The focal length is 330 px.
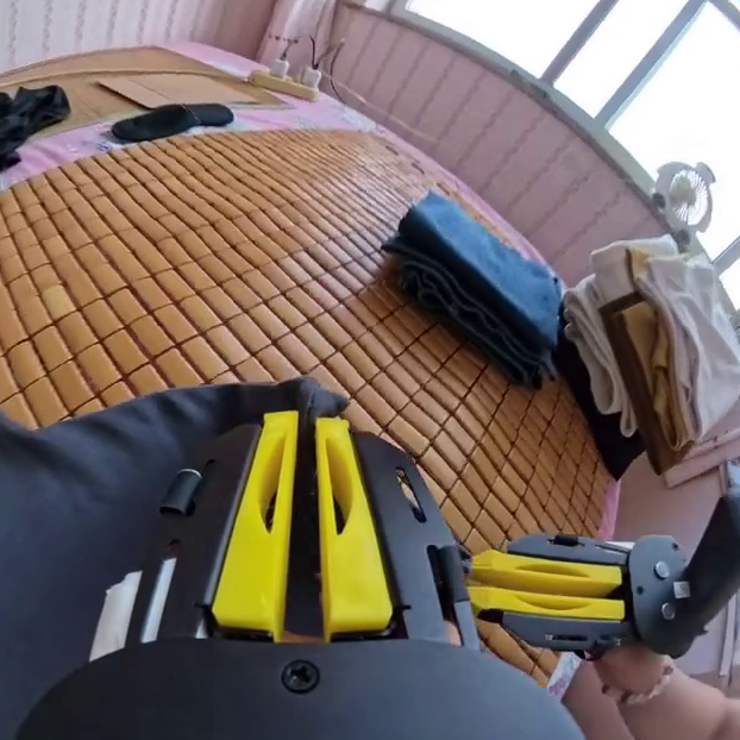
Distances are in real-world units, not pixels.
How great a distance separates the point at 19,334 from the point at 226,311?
0.175 m

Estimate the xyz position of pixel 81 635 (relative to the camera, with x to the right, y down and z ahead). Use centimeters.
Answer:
(-15.2, 14.2, 9.7)

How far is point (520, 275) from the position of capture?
0.425m

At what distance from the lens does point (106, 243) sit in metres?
0.242

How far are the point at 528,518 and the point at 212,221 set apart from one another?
0.455 metres

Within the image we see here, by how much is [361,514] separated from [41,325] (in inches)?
10.88

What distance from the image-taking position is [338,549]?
0.227 ft

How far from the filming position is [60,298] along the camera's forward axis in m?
0.194

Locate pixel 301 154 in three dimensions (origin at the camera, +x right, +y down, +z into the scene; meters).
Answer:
(-0.103, -0.375, 0.510)

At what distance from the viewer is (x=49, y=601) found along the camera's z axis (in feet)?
0.312

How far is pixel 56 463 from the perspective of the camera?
0.137 metres

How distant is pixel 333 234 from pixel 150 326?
254mm

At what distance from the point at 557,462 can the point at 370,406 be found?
0.884 ft

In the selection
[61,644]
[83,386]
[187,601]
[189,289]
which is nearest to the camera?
[187,601]

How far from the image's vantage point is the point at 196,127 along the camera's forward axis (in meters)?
0.433

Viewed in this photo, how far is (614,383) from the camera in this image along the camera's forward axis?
1.408 ft

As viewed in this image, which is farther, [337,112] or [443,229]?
[337,112]

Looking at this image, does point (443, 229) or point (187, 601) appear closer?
point (187, 601)

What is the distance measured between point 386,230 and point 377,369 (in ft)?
0.831

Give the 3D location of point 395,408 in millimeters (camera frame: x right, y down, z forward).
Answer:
(23, 34, 297)

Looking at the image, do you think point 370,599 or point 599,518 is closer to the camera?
point 370,599

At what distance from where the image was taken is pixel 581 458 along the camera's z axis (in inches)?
16.58

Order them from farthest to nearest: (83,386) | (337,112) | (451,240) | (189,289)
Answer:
(337,112) → (451,240) → (189,289) → (83,386)
